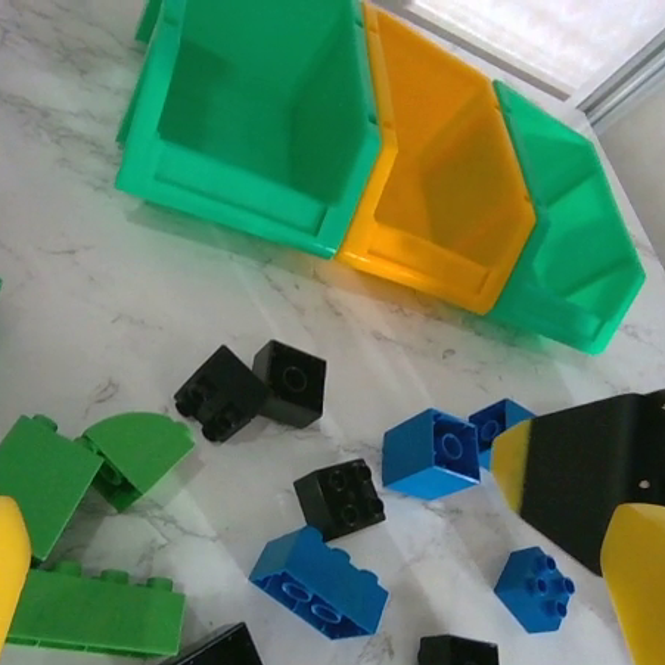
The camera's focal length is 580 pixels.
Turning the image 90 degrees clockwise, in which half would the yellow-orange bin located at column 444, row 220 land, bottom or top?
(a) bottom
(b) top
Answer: (a)
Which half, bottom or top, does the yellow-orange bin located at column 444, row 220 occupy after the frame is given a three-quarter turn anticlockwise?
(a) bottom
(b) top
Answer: (a)
